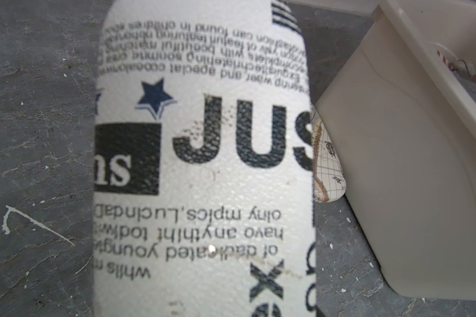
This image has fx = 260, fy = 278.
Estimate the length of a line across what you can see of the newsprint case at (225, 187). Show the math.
Physical size ~ 5.9 cm
Opposite edges: (93, 187), (313, 187)
Apparent size = 313 - 93 = 220 px
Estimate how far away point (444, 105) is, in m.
0.226
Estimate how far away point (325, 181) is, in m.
0.321
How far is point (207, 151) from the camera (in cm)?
6.2
